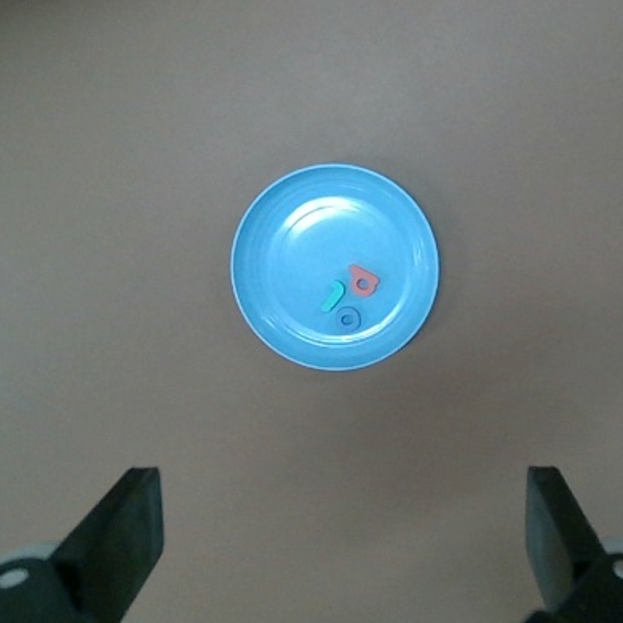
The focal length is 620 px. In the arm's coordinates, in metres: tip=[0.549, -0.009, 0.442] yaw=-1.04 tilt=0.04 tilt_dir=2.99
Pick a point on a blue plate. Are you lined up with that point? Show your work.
Blue plate: at (336, 270)
Where the gripper would land: (386, 256)
Gap right in the picture ≈ -0.049 m
Gap up in the picture ≈ -0.013 m
Picture right, in the arm's axes = (cos(yaw), sin(yaw)) = (cos(-1.04), sin(-1.04)) = (0.506, -0.862)
Picture up, in the arm's axes = (-sin(yaw), cos(yaw)) = (0.862, 0.506)
Move = gap right × picture right + gap up × picture up = -0.049 × (0.506, -0.862) + (-0.013) × (0.862, 0.506) = (-0.036, 0.036) m
New position = tip + move = (0.549, -0.009) + (-0.036, 0.036) = (0.513, 0.027) m
Distance to move = √((-0.036)² + 0.036²) = 0.051 m
Lined up (within 0.02 m)? 0.051 ≥ 0.02, so no
